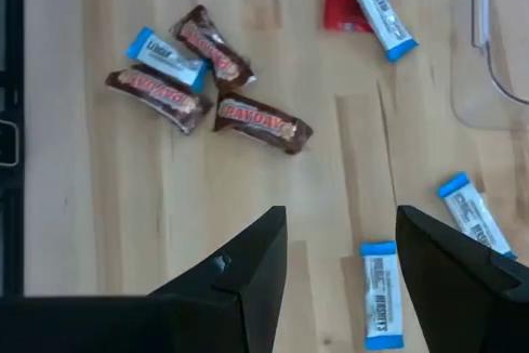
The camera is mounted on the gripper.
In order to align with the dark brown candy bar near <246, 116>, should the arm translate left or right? My answer: left.
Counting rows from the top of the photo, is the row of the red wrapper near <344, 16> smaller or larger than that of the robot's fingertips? The row number is smaller for the red wrapper near <344, 16>.
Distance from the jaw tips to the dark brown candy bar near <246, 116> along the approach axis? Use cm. About 23.0 centimeters along the axis.
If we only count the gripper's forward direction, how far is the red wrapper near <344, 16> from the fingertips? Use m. Something like 0.289 meters.
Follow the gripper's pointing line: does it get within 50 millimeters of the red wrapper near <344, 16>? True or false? False.
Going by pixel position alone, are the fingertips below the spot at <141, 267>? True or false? False.
